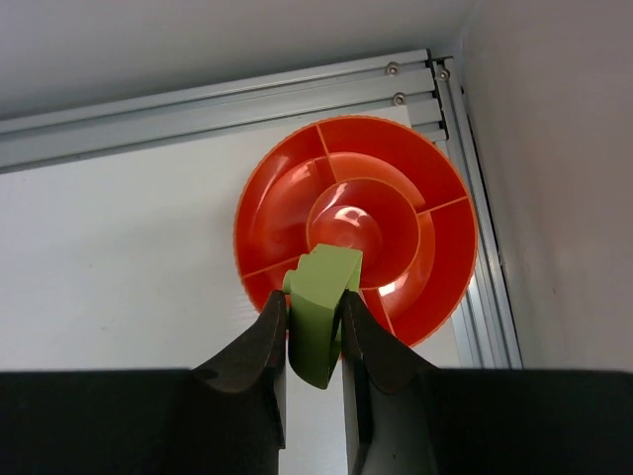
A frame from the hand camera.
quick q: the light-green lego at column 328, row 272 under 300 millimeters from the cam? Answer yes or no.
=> Yes
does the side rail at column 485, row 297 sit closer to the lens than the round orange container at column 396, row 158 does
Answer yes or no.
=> No
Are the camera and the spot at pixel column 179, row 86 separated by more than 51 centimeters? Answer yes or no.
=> No
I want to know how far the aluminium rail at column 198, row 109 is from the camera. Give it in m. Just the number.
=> 0.340
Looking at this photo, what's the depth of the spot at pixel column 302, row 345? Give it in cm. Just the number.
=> 12.4
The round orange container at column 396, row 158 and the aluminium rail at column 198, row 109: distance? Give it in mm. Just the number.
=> 185
